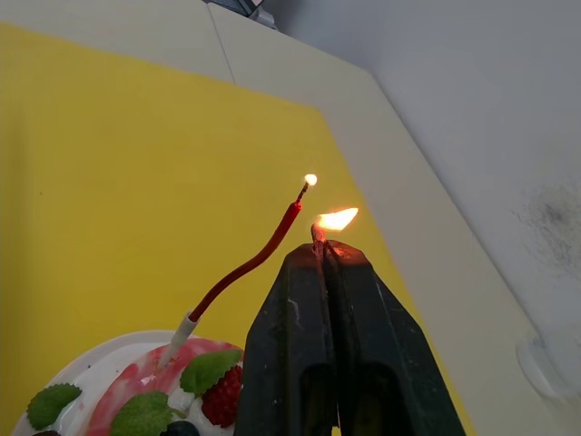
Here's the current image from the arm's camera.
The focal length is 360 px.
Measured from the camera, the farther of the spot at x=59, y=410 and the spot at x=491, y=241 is the spot at x=491, y=241.
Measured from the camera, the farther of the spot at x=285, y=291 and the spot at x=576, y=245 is the spot at x=576, y=245.
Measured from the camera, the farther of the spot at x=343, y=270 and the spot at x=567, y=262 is the spot at x=567, y=262.
